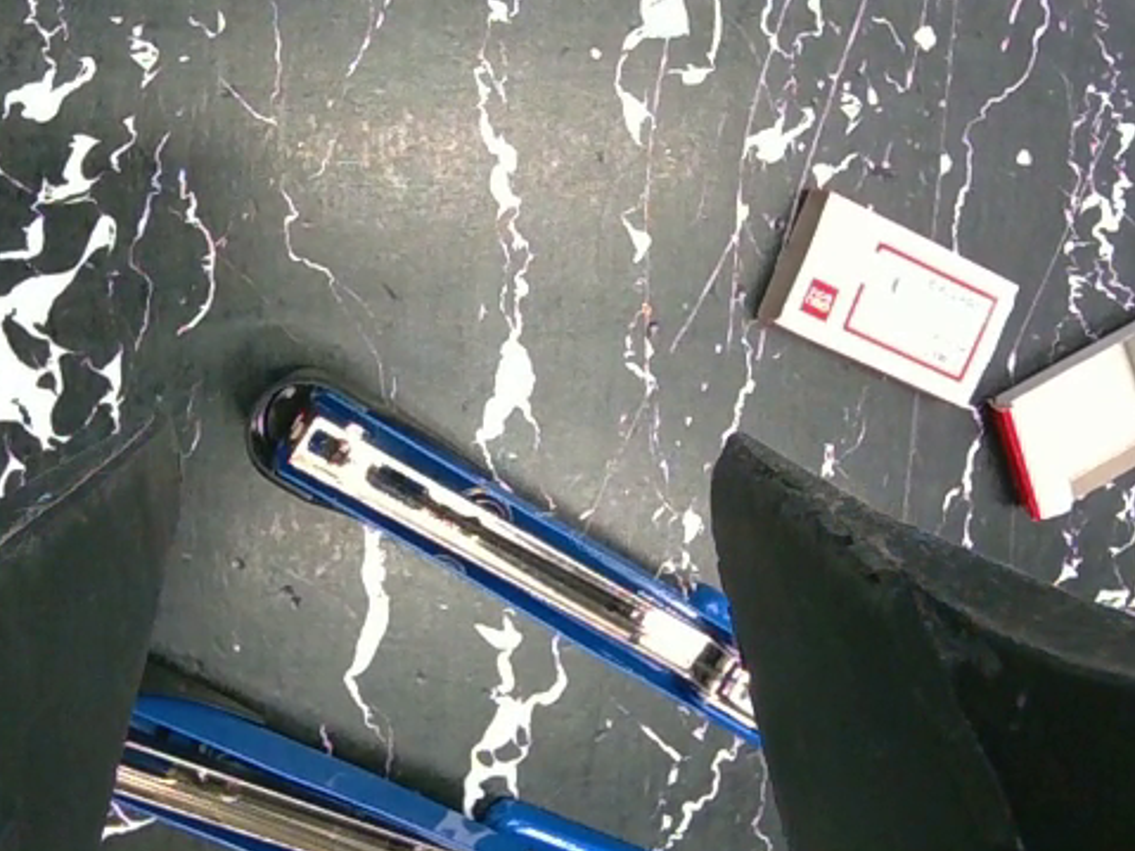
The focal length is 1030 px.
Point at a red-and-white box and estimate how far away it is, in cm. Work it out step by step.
Pixel: (873, 290)
Endpoints: (861, 361), (916, 235)
Size in the image = √((916 − 861)² + (361 − 235)²) = 137 px
Actual size ≈ 3.8 cm
Depth = focal length × actual size / size in the image = 1030 × 3.8 / 137 = 28.6 cm
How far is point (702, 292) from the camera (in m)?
0.28
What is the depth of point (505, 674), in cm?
28.7
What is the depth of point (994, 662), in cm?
7.1
